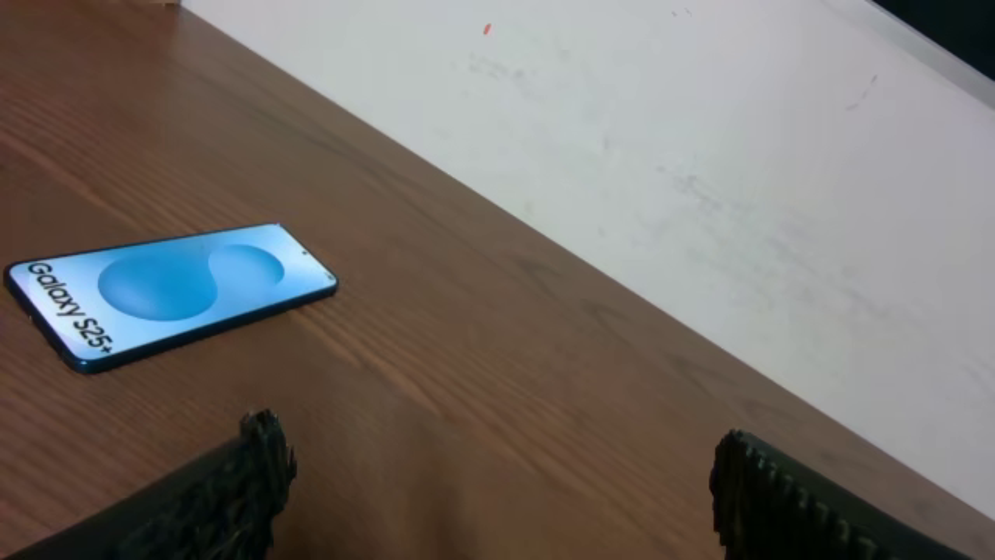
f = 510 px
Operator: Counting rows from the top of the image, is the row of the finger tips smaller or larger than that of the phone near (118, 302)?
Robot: The row number is larger for the finger tips.
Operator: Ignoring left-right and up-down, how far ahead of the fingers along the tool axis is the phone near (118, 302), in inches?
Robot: Roughly 6.2 in.
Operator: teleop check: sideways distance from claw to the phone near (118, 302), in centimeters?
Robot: 19.9 cm left, more or less.
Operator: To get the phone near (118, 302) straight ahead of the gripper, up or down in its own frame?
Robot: Shift down.
